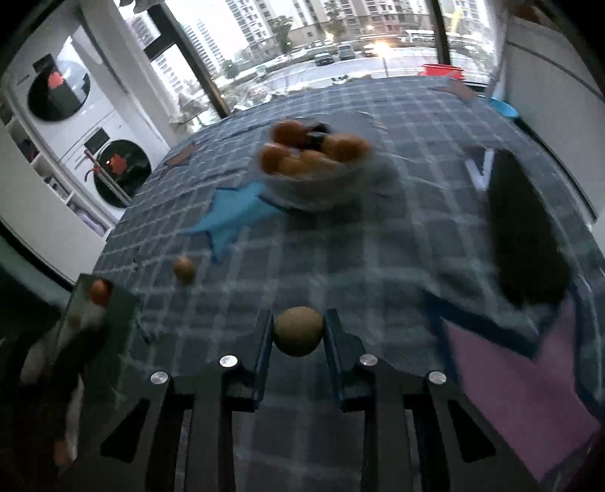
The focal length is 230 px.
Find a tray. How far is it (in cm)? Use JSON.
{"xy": [114, 314], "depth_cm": 19.7}
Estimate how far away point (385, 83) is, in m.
0.344
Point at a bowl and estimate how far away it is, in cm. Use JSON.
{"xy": [321, 186], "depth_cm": 16.8}
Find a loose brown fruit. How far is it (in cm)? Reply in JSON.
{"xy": [184, 268], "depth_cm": 20.4}
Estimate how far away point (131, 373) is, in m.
0.172
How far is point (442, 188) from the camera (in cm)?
16.9
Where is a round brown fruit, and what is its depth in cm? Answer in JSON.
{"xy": [299, 331], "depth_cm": 10.8}
